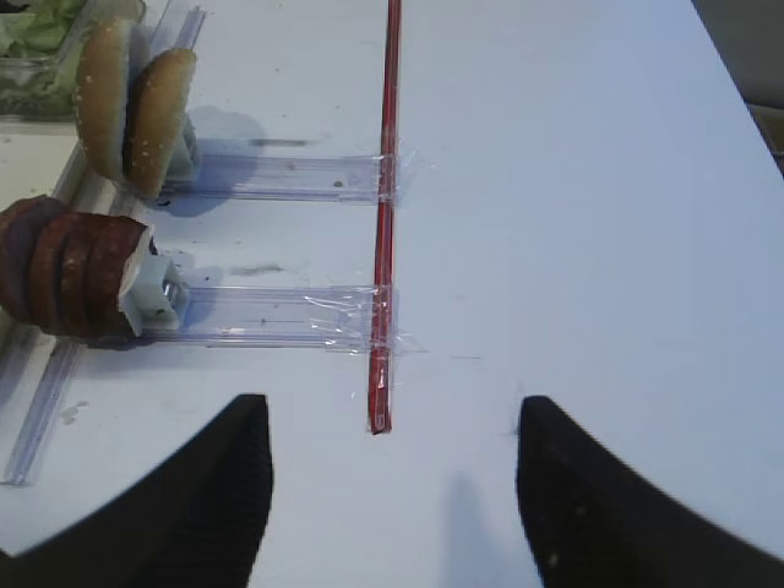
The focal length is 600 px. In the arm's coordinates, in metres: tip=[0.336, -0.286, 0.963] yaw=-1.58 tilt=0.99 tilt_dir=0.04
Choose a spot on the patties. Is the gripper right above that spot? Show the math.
Patties: at (69, 275)
Going straight down, the gripper lands at: (414, 573)
Gap right in the image ≈ -0.147 m
Gap up in the image ≈ 0.109 m
Image right, in the arm's axes = (cos(yaw), sin(yaw)) = (cos(-1.58), sin(-1.58)) = (-0.009, -1.000)
Image up, in the arm's axes = (-sin(yaw), cos(yaw)) = (1.000, -0.009)
Move = gap right × image right + gap up × image up = -0.147 × (-0.009, -1.000) + 0.109 × (1.000, -0.009) = (0.110, 0.146) m
Target = tip + move = (0.336, -0.286) + (0.110, 0.146) = (0.446, -0.140) m
Length of the move = √(0.110² + 0.146²) = 0.183 m
Lined up (within 0.02 m)? 0.183 ≥ 0.02, so no
